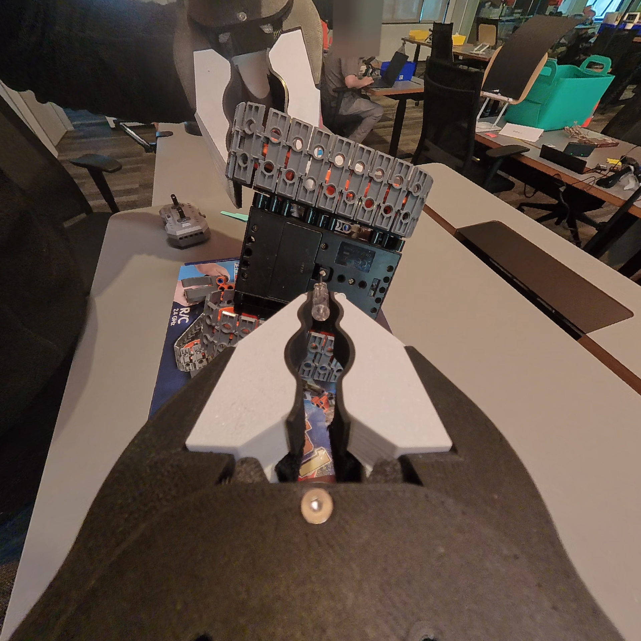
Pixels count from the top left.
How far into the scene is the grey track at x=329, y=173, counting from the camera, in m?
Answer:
0.151 m, roughly.
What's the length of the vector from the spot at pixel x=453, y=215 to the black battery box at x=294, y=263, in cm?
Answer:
Best guess: 47.8 cm.
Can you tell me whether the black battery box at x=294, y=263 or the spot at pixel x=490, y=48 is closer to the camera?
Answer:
The nearer one is the black battery box at x=294, y=263.
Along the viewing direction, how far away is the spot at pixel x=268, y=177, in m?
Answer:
It's about 0.151 m away.
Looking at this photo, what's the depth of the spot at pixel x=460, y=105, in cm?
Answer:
Looks like 131.5 cm.
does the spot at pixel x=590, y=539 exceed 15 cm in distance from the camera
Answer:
yes
